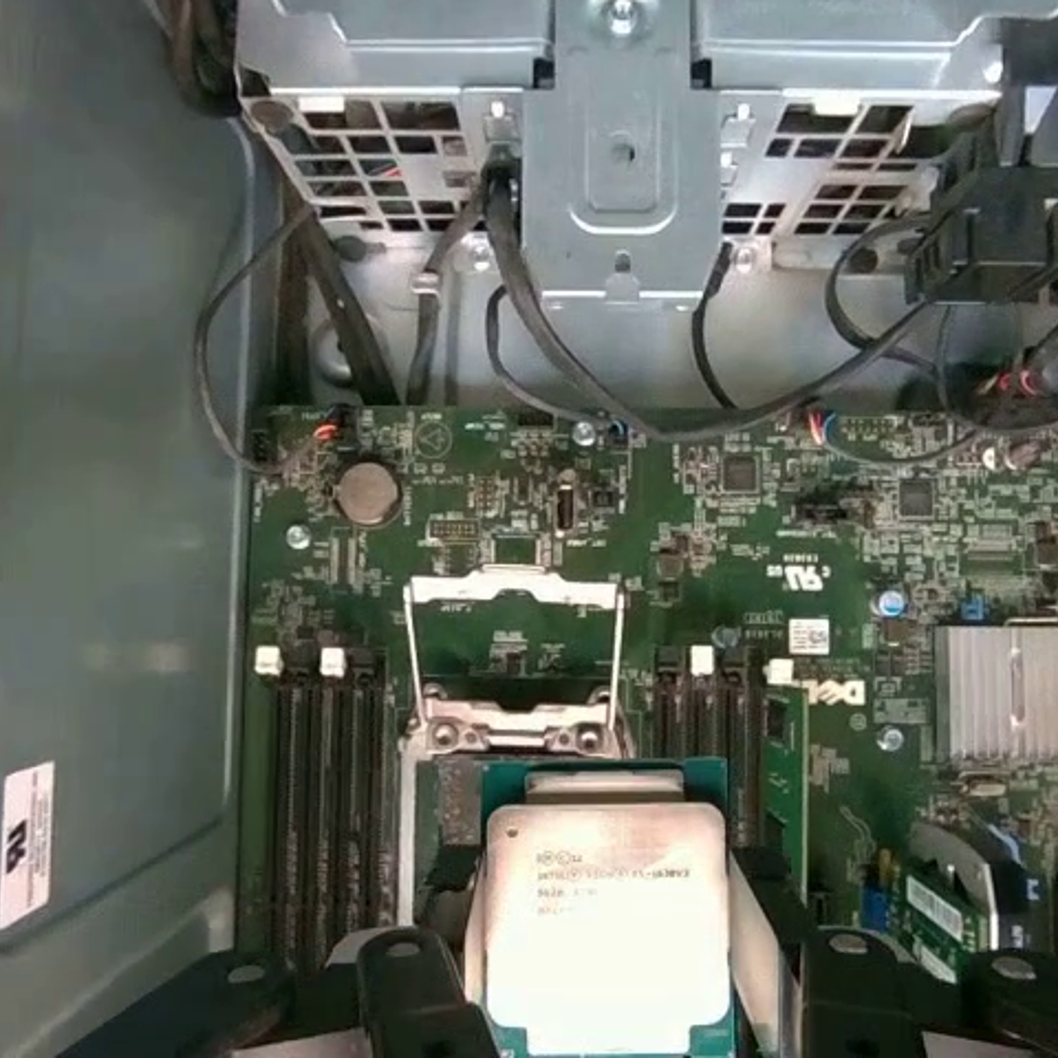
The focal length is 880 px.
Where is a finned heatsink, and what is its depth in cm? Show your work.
Position in the image: (1008, 695)
Edge pixels: (1011, 627), (1014, 762)
Apparent size = √((1014 - 1011)² + (762 - 627)²) = 135 px
Actual size ≈ 4.2 cm
Depth = focal length × actual size / apparent size = 880 × 4.2 / 135 = 27.4 cm
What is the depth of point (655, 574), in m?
0.29
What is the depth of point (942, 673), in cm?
27.6
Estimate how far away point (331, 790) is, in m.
0.28
